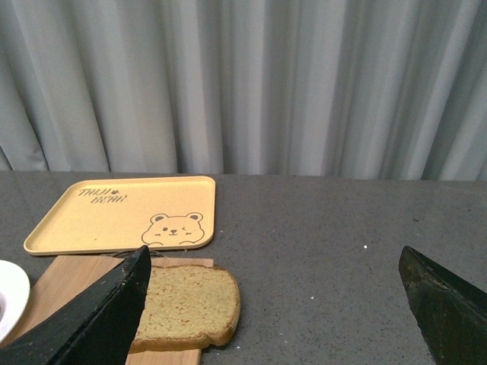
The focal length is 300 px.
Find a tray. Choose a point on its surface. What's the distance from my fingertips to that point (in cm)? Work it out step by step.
Where the fingertips would meet: pixel (267, 254), depth ≈ 10.0 cm
Tray: pixel (164, 213), depth ≈ 57.6 cm
Ahead = object depth − fingertip depth = 57.6 − 10.0 = 47.6 cm
Right of the fingertips ≈ -15.8 cm
Down from the fingertips ≈ 2.9 cm
Total distance = √(ahead² + right² + down²) = √(47.6² + (-15.8)² + 2.9²) = 50.2 cm
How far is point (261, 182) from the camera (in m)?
0.69
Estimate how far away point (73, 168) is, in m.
0.72
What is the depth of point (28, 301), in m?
0.39
